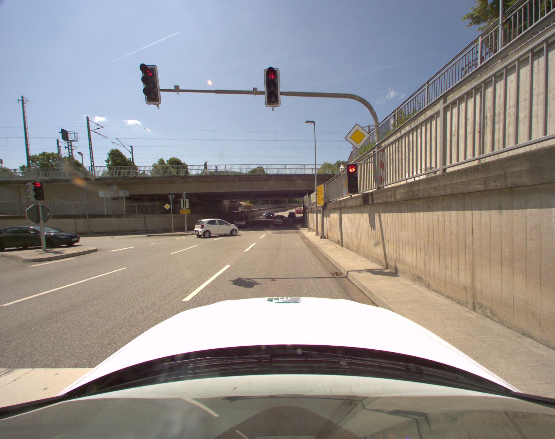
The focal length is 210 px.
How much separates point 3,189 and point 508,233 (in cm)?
3811

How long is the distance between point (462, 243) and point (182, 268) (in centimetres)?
687

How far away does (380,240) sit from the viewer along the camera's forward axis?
18.8ft

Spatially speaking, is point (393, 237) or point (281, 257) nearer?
point (393, 237)

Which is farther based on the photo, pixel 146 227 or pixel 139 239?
pixel 146 227

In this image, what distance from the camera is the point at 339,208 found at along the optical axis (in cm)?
957

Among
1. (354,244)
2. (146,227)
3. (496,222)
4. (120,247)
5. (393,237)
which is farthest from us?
(146,227)

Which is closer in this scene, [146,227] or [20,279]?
[20,279]

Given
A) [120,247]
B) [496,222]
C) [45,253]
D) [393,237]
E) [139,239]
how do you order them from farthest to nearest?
[139,239], [120,247], [45,253], [393,237], [496,222]

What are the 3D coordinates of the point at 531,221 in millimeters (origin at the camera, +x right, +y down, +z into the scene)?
(2635, 38, 2187)

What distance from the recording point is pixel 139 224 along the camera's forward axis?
24.3m

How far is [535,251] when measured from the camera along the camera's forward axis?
7.14 feet

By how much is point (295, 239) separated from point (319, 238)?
1.89 metres

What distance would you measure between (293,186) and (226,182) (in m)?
8.88

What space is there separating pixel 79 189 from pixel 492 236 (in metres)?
34.1

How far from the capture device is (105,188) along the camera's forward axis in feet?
80.6

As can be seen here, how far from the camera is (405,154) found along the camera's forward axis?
4578 millimetres

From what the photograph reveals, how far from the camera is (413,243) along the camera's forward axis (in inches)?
167

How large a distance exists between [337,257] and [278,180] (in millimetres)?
20903

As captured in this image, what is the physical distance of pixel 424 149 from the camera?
391 cm

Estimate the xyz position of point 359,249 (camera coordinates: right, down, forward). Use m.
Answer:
(2.81, 1.11, 7.49)

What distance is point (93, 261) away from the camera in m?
7.96

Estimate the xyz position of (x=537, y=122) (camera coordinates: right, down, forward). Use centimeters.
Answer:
(268, -99, 218)
